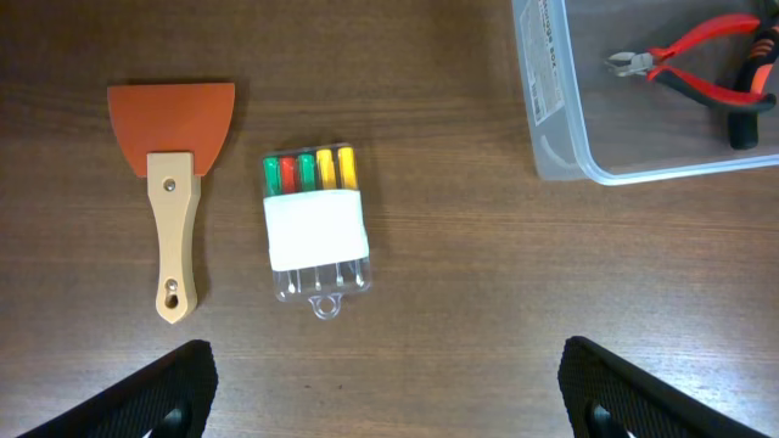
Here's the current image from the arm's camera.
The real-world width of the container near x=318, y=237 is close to 6.9 cm.
